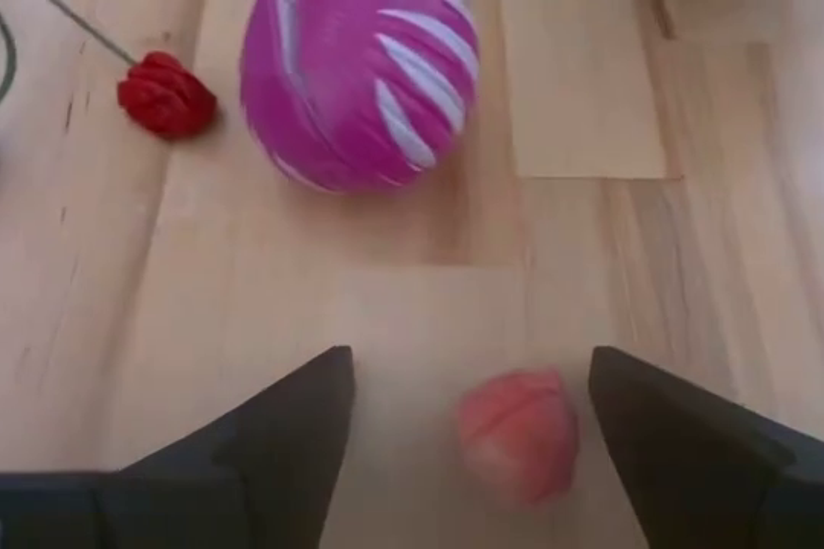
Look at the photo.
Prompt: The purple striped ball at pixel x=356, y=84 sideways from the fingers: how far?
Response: 2.5cm left

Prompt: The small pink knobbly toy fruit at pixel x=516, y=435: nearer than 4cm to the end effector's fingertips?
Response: yes

